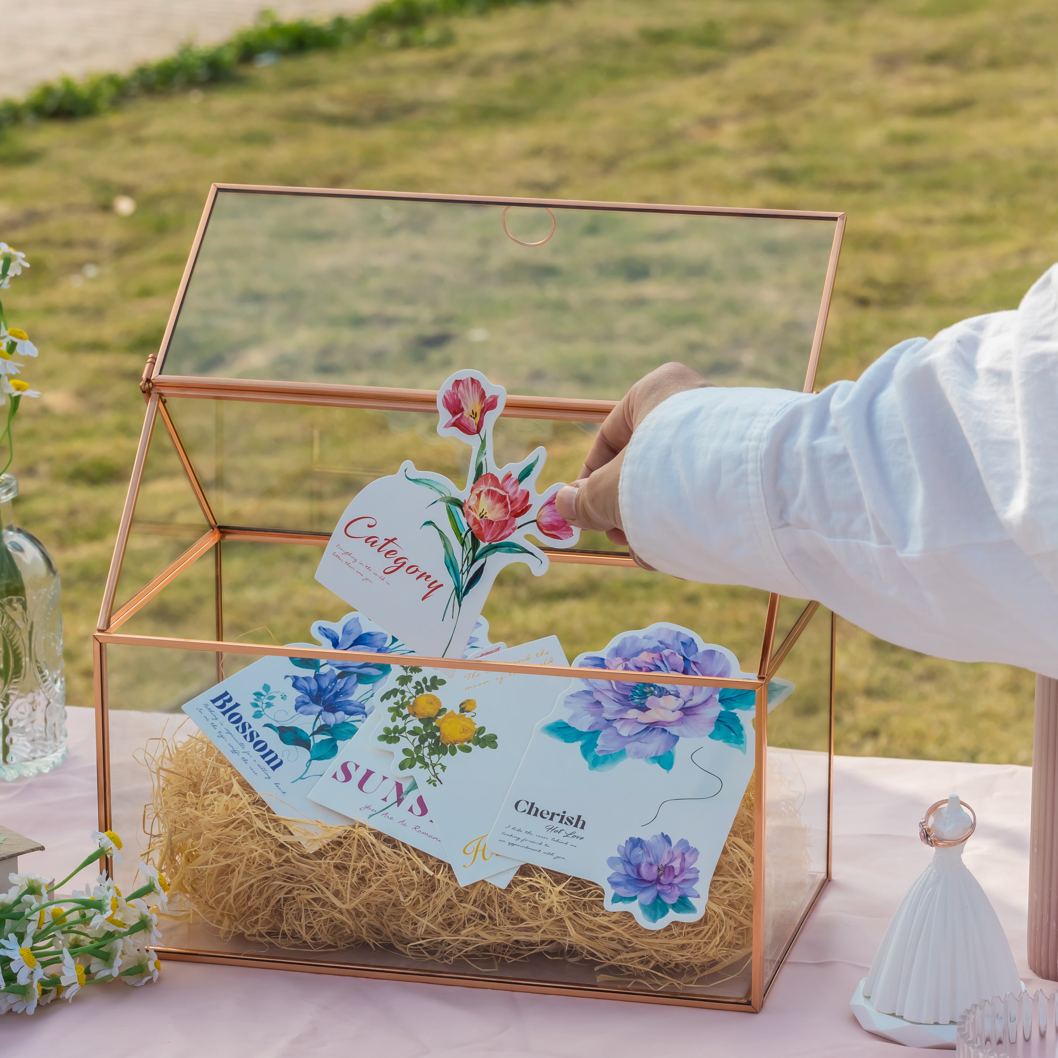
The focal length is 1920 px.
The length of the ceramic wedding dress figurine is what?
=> About 90 millimeters.
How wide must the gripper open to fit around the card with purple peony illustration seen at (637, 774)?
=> That'd be about 81 millimeters.
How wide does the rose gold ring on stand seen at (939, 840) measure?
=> The rose gold ring on stand seen at (939, 840): about 22 millimeters.
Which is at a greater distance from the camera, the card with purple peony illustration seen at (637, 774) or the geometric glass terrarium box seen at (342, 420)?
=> The geometric glass terrarium box.
